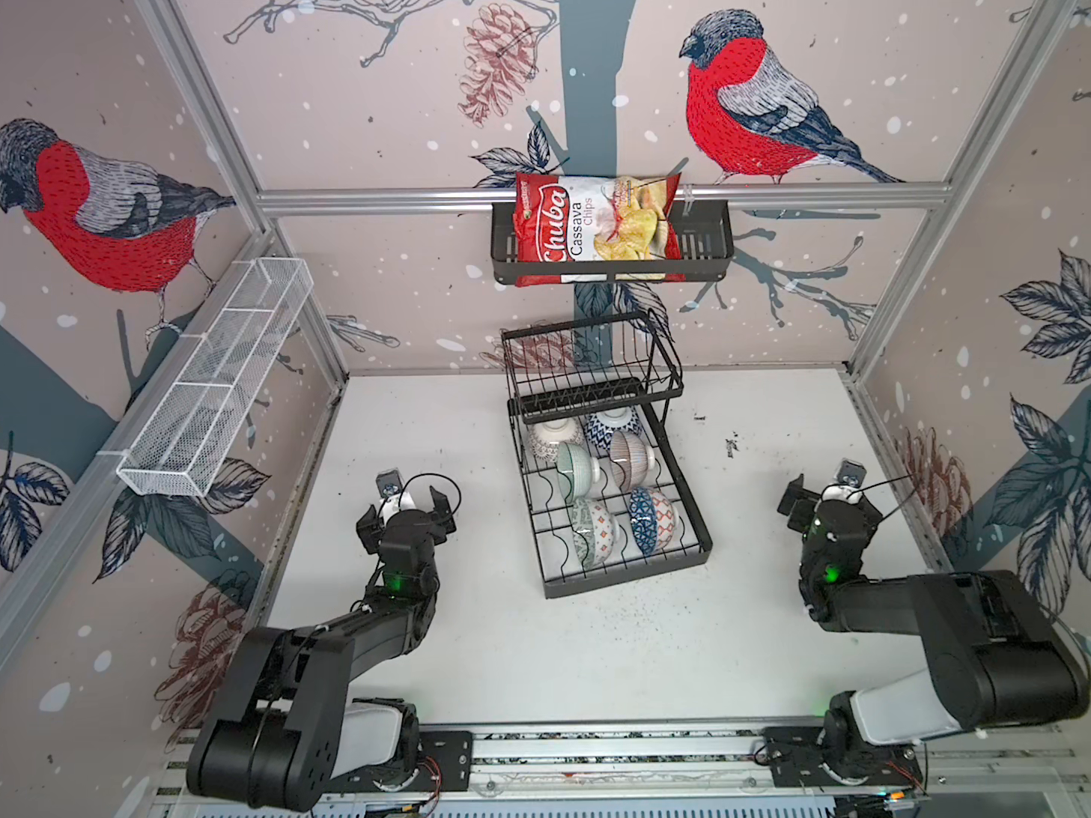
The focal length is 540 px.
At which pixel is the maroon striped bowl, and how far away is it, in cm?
(631, 461), 95.1 cm
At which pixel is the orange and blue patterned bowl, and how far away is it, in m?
(602, 425), 1.047 m
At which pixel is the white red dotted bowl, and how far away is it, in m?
(547, 437), 1.035 m
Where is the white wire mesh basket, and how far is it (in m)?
(174, 448), 0.709 m
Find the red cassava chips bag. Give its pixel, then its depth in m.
(560, 217), 0.888 m
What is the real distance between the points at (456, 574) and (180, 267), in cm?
62.5
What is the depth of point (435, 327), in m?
1.194
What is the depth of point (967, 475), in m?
0.941
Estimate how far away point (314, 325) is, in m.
1.142
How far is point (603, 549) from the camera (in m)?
0.859
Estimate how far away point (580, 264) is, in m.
0.896
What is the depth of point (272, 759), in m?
0.413
